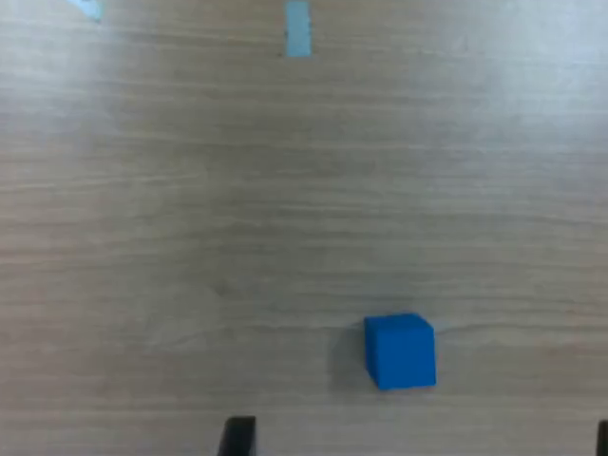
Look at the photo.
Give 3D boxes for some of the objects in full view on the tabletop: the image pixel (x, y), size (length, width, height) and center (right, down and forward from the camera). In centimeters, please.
blue cube: [400, 349]; [2.7, 2.7, 2.7]; [4.1, 5.4, 26.0] cm

